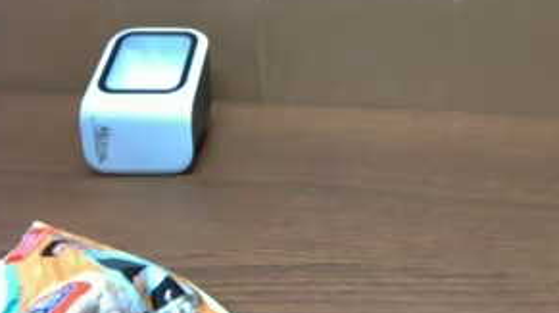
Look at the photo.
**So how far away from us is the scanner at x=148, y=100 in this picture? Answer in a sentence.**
From where the picture was taken, the scanner at x=148, y=100 is about 51.2cm away.

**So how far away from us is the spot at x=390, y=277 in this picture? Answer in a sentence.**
From where the picture was taken, the spot at x=390, y=277 is about 39.4cm away.

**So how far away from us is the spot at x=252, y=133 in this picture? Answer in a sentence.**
From where the picture was taken, the spot at x=252, y=133 is about 59.4cm away.

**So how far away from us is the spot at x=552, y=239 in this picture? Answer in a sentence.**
From where the picture was taken, the spot at x=552, y=239 is about 41.5cm away.

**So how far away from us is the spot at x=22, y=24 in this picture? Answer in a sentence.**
From where the picture was taken, the spot at x=22, y=24 is about 68.6cm away.

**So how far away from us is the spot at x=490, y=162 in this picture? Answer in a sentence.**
From where the picture was taken, the spot at x=490, y=162 is about 51.8cm away.

